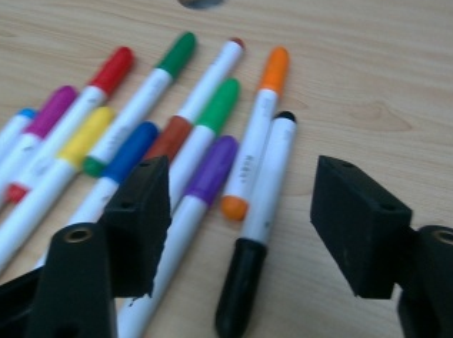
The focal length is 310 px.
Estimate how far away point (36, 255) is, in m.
0.17
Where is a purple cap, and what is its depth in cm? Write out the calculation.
Position in the image: (206, 183)
Edges: (202, 162), (226, 175)
Span in the image = √((226 − 202)² + (175 − 162)²) = 27 px
True span ≈ 1.6 cm
Depth = focal length × true span ÷ span in the image = 310 × 1.6 ÷ 27 = 18.4 cm
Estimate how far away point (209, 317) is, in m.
0.15
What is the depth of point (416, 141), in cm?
19.6
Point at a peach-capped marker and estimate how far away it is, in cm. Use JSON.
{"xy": [243, 171], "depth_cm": 17.5}
